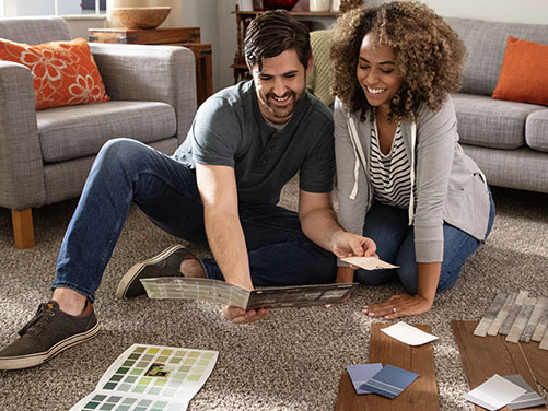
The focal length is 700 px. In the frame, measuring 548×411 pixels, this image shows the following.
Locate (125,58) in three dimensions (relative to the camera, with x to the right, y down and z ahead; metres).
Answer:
(-0.67, -0.66, 3.19)

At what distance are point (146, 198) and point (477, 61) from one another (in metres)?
2.19

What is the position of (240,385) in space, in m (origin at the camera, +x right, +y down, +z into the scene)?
(-0.08, 0.41, 1.61)

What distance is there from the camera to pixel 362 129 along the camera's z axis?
1924 millimetres

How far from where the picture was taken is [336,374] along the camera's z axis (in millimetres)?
1649

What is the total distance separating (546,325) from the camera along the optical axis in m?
1.88

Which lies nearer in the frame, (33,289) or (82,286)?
(82,286)

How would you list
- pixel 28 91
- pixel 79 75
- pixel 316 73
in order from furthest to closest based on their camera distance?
pixel 316 73, pixel 79 75, pixel 28 91

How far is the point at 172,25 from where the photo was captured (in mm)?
4564

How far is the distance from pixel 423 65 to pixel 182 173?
0.74m

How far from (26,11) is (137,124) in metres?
1.69

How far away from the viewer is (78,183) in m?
2.67

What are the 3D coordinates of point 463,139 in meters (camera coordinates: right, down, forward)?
(0.82, -0.29, 3.03)

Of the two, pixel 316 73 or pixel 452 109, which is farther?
pixel 316 73

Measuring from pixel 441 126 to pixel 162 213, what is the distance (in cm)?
83

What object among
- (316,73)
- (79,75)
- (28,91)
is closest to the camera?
(28,91)

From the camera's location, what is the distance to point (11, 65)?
2.41 meters

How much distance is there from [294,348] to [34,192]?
121cm

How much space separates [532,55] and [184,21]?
2.41 metres

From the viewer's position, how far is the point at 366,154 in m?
1.95

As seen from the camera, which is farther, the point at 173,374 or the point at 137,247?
the point at 137,247

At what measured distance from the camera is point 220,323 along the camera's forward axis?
75.8 inches

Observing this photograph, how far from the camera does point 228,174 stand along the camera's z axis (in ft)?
5.99
